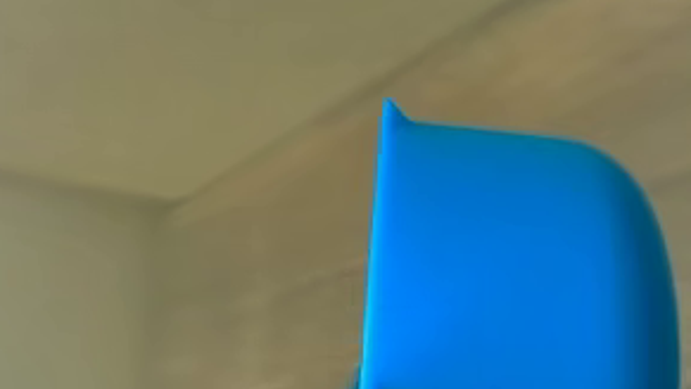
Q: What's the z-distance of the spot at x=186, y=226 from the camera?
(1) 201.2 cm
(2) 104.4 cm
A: 2
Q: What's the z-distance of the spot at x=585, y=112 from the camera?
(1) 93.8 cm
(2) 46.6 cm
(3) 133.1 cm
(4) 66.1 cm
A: 2
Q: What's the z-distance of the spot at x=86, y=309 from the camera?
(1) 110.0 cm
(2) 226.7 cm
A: 1
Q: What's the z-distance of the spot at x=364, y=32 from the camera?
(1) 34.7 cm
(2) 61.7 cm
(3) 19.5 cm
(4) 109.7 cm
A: 2
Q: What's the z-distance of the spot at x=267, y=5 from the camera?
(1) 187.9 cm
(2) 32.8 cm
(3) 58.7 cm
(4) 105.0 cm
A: 3
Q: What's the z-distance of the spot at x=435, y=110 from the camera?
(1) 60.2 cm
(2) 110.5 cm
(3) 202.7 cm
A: 1
